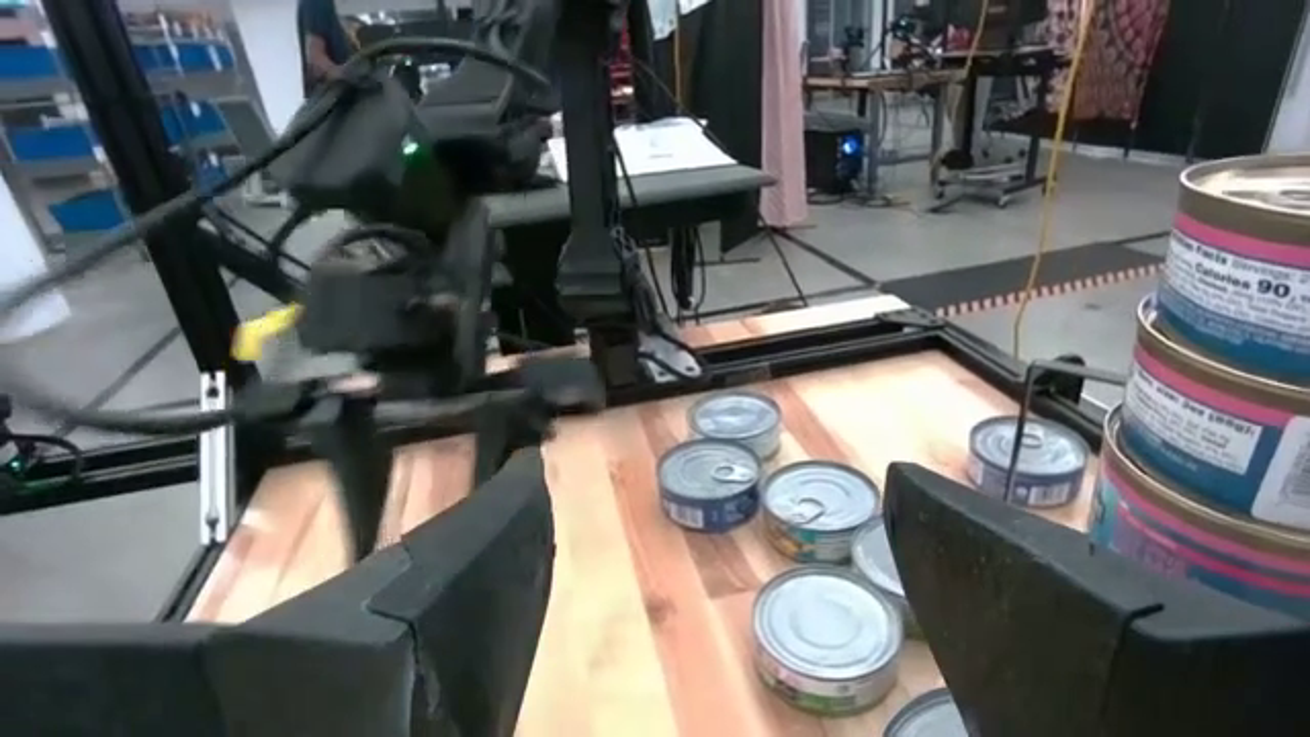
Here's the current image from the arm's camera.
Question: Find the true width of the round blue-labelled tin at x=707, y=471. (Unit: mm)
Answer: 77mm

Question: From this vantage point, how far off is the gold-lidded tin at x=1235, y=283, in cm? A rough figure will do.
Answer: Its depth is about 17cm.

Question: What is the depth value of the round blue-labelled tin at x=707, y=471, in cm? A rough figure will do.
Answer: Roughly 53cm from the viewpoint.

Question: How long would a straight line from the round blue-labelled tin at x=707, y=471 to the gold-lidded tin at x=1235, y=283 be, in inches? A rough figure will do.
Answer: About 16in apart.

